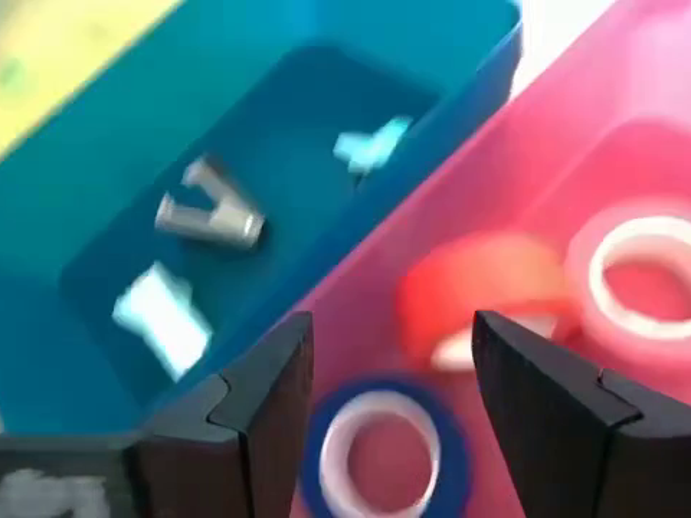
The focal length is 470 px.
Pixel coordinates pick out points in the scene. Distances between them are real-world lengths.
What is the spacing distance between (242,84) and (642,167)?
239 mm

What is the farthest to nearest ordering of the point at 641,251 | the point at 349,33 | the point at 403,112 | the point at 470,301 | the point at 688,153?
1. the point at 349,33
2. the point at 403,112
3. the point at 688,153
4. the point at 641,251
5. the point at 470,301

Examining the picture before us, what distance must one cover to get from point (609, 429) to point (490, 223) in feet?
0.522

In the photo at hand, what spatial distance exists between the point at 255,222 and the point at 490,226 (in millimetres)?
116

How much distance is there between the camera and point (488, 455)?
0.572ft

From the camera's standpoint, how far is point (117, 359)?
0.819 ft

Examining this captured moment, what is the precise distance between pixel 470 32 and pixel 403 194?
0.099 metres

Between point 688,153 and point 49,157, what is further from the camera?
point 49,157

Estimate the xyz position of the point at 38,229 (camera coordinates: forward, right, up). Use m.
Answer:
(0.277, -0.179, 0.017)

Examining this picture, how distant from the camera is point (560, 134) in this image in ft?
0.721

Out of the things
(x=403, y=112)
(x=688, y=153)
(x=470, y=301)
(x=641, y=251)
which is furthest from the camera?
(x=403, y=112)

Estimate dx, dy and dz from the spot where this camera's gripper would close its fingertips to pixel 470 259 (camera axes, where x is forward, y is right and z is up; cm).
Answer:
(4.8, 2.8, 1.8)

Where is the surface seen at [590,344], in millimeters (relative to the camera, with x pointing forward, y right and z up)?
(170, 91, -32)

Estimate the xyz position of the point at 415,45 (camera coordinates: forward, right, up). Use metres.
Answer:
(0.256, 0.039, 0.118)

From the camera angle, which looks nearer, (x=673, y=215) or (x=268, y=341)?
(x=268, y=341)

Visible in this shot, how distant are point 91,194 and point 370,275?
0.184 meters

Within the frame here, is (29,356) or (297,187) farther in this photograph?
(297,187)

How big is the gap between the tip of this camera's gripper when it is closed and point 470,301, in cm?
5.0

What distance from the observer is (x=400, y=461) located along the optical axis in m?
0.183

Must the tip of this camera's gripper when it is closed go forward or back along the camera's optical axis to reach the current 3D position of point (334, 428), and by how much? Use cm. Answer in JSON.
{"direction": "forward", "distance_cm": 7.3}

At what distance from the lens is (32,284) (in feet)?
0.888

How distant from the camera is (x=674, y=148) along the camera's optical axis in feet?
0.658

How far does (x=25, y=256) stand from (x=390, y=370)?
0.226m

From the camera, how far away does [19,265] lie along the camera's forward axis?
273 millimetres

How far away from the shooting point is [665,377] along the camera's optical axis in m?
0.165

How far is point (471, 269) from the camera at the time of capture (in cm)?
15.5

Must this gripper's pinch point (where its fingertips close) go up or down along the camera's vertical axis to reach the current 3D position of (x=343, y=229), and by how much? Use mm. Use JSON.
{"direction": "up", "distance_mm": 29}
